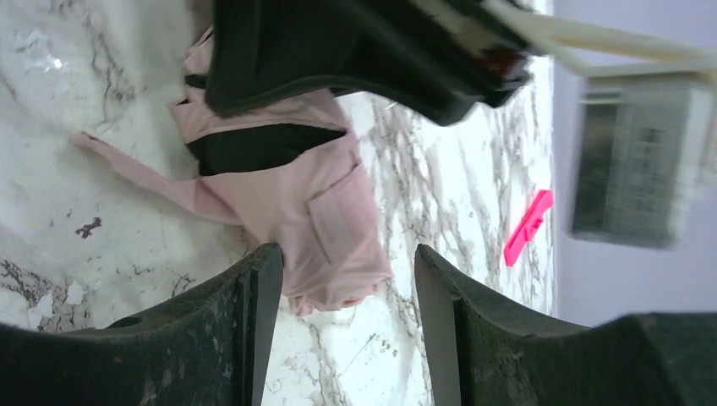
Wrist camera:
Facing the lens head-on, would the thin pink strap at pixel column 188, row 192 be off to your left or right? Right
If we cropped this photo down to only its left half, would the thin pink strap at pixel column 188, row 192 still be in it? Yes
